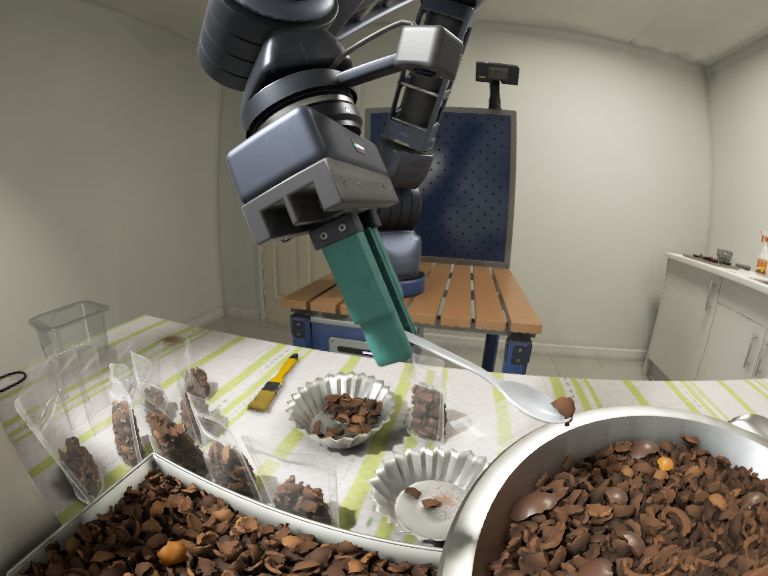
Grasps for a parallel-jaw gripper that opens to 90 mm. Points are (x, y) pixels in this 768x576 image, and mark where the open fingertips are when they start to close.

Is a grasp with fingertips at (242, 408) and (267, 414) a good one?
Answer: No

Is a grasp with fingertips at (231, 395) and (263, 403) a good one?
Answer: No

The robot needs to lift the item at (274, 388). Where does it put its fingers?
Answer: [[264, 380], [291, 383]]

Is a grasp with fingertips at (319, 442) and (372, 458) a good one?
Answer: No

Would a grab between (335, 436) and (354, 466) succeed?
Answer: Yes

